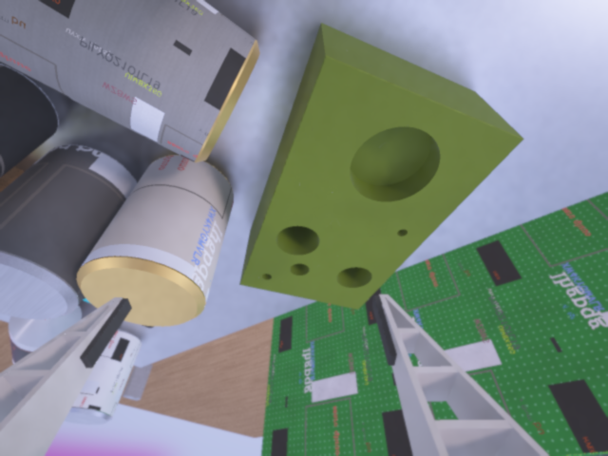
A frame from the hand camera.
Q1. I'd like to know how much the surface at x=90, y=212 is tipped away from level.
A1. About 90°

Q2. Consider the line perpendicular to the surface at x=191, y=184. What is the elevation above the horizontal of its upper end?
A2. About 0°

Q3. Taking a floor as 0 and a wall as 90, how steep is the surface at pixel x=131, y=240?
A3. About 90°

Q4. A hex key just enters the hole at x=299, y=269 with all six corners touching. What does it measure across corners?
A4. About 1.5 cm

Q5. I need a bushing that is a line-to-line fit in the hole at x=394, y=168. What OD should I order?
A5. About 4.9 cm

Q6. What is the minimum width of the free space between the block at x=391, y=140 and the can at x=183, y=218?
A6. About 2.2 cm

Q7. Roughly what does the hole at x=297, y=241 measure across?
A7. About 3.1 cm

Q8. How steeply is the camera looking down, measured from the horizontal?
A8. About 45°

